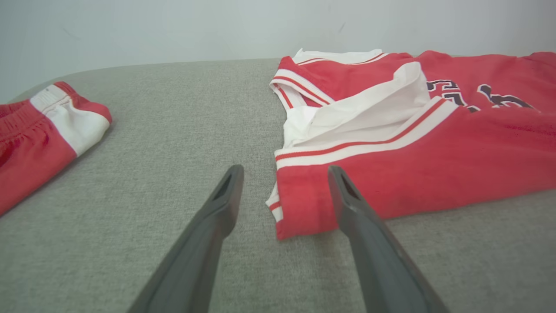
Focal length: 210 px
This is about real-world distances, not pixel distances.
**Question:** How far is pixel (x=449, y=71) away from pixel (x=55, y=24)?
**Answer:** 0.690 metres

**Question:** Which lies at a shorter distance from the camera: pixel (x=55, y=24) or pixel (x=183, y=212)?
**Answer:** pixel (x=183, y=212)

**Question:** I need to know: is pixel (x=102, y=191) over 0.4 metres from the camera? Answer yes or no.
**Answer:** no

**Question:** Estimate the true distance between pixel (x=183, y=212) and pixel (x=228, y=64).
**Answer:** 0.228 metres

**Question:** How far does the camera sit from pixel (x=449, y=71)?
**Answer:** 0.239 metres

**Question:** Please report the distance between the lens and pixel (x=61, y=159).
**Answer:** 0.148 metres

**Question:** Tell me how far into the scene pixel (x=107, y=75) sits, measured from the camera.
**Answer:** 0.284 metres

